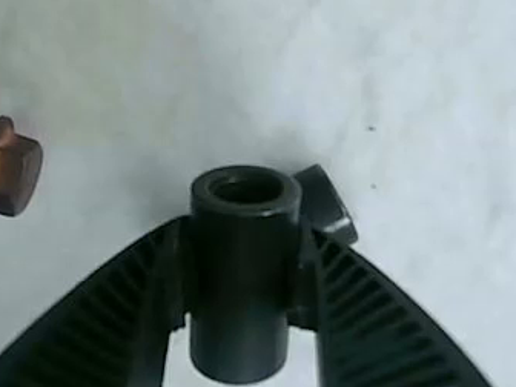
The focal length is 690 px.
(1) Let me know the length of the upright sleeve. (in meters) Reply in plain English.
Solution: That's around 0.040 metres.
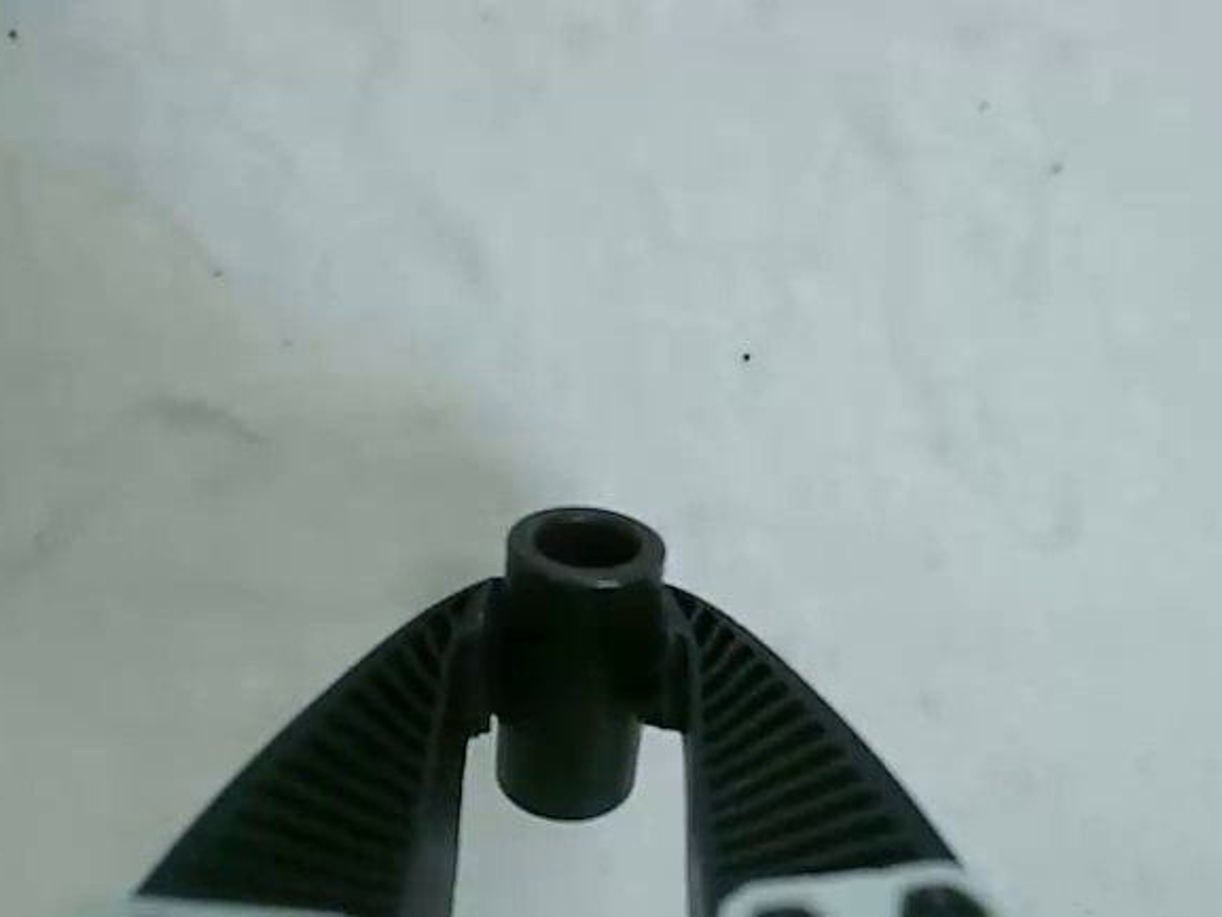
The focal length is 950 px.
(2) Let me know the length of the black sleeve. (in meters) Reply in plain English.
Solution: That's around 0.042 metres.
